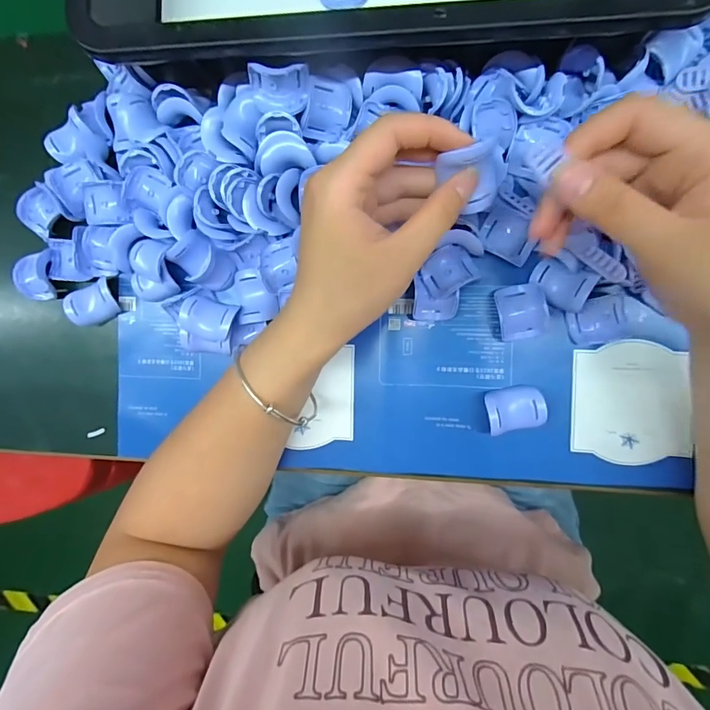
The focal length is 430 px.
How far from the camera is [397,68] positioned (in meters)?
0.262

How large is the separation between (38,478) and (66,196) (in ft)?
1.845

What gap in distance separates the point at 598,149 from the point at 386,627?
239 mm

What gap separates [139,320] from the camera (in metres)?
0.324

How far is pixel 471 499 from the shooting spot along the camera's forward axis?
0.393 metres

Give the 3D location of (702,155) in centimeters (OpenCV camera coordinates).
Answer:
(13.7, -8.0, 17.1)

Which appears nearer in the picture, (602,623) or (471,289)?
(602,623)

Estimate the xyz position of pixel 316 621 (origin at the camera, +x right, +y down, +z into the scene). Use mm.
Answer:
(-19, 129, 215)

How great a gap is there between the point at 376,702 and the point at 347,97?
32.6 centimetres

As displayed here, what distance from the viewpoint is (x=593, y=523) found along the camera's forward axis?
458 millimetres

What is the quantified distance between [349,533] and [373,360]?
0.527 feet

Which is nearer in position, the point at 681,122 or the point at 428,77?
the point at 681,122

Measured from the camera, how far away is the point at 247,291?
306mm

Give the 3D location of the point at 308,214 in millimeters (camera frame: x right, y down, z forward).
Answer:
(-23, -70, 208)

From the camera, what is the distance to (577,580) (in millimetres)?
382

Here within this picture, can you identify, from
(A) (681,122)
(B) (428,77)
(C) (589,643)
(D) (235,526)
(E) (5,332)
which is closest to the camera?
(A) (681,122)

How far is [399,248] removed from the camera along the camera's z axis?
206 mm

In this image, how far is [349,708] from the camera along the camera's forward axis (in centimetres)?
18.4

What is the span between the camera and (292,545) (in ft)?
1.315

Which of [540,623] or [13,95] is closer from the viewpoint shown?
[540,623]

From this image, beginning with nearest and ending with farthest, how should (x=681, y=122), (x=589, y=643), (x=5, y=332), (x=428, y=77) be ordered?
(x=681, y=122) < (x=589, y=643) < (x=428, y=77) < (x=5, y=332)

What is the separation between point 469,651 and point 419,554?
0.144 metres

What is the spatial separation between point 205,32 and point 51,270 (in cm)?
20.7
